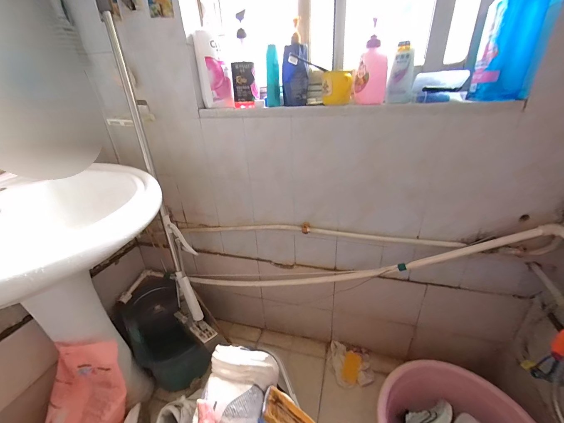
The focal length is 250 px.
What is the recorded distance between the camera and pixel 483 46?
57.6 centimetres

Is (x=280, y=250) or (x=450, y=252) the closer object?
(x=450, y=252)

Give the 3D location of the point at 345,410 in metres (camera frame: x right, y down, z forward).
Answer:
(0.214, 0.676, 0.843)

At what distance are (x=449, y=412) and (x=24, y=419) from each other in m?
1.32

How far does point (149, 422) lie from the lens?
2.686 ft

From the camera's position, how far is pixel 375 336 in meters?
1.00

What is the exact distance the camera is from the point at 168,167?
35.19 inches

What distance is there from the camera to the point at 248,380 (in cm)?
31.0

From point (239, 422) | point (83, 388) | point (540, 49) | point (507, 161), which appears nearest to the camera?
point (239, 422)

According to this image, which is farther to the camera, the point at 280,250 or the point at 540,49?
the point at 280,250

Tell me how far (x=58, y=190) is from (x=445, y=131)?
3.567 feet

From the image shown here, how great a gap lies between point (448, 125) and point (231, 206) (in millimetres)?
717

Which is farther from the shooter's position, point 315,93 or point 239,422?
point 315,93

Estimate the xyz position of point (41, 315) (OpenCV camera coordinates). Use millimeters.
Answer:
(-633, 275, 653)

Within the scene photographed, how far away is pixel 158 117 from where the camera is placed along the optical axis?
815mm

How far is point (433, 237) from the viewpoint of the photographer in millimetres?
751

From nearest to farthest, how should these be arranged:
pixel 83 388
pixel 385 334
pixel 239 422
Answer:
pixel 239 422 → pixel 83 388 → pixel 385 334

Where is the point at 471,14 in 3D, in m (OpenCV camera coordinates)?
(0.468, -0.487, 0.613)

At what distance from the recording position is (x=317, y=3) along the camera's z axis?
67.2 centimetres

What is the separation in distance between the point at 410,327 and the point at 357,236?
0.42m

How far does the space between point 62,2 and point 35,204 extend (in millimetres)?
604

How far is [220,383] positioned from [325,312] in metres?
0.77

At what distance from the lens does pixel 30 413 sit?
791mm
